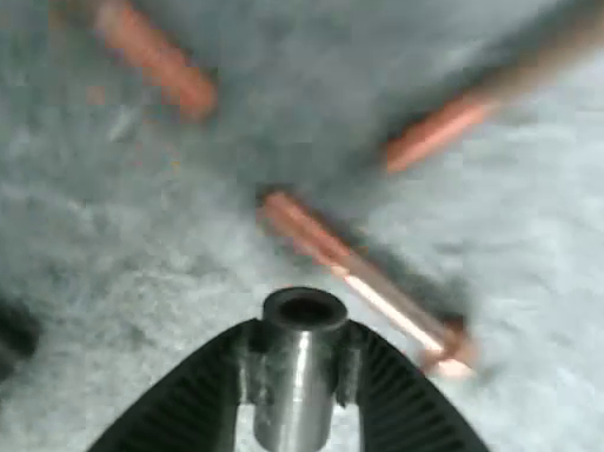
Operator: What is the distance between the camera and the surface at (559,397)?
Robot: approximately 16.7 centimeters
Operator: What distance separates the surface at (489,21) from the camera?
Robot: approximately 13.2 centimeters
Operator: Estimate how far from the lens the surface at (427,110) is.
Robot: approximately 13.8 centimeters
